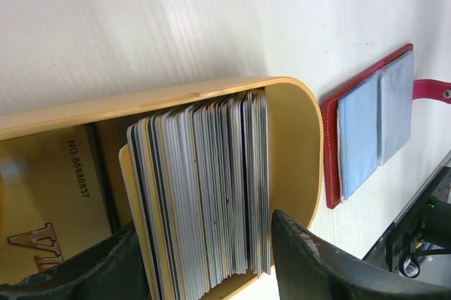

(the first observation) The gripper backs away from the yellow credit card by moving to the right.
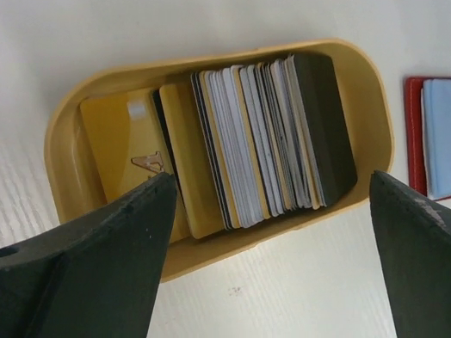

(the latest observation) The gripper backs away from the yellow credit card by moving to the right.
